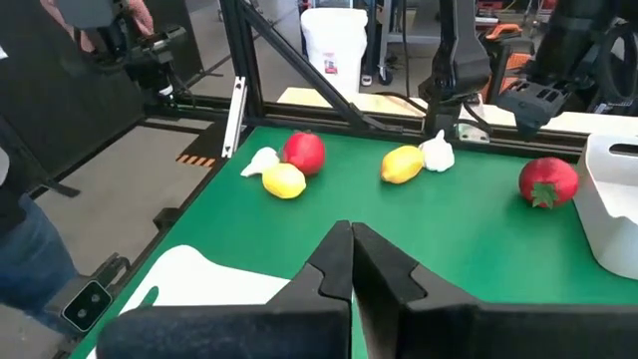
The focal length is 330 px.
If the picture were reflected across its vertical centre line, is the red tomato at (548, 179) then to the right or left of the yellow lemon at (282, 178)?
Left
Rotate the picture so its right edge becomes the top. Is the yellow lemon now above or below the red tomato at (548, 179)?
Below
